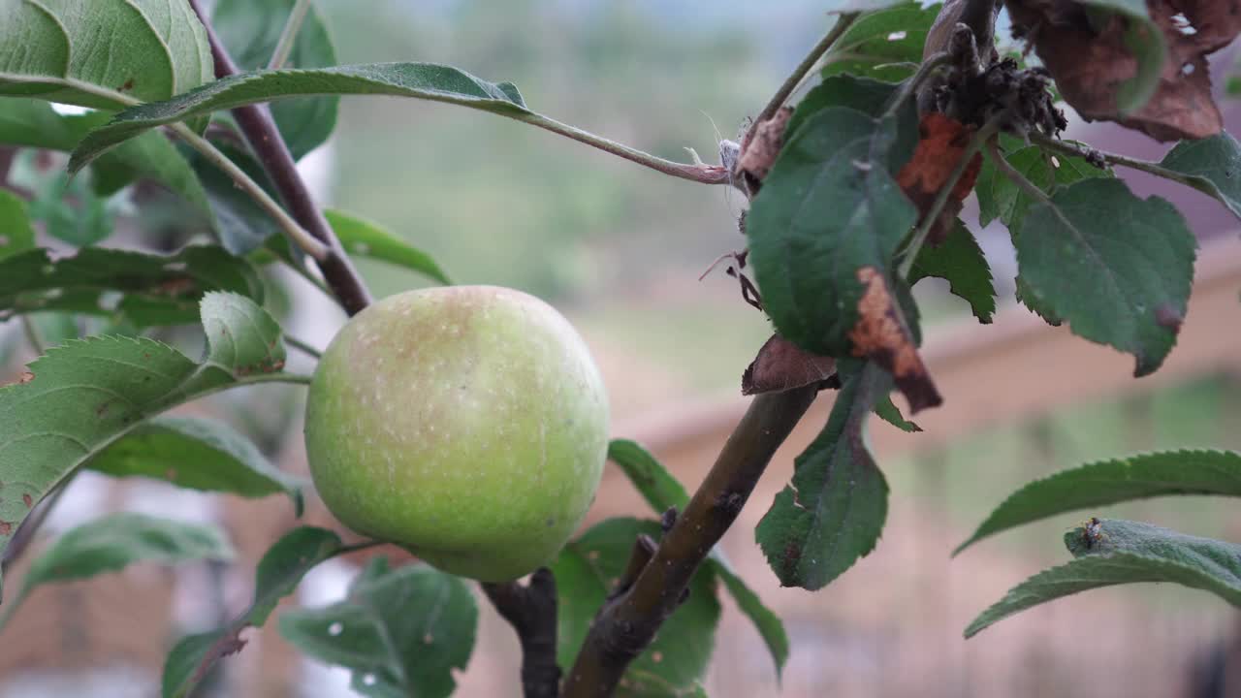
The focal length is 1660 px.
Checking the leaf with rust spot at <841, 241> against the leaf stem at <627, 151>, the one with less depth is the leaf with rust spot.
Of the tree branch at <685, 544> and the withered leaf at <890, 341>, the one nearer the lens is the withered leaf.
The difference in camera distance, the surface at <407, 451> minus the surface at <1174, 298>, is 7.4 centimetres.
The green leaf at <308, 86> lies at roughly 36.0 centimetres from the camera.
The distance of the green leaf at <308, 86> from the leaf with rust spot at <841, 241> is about 12.2 centimetres.
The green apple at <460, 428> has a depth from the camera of 40.8 centimetres.
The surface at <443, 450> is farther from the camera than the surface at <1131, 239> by 6.7 centimetres.
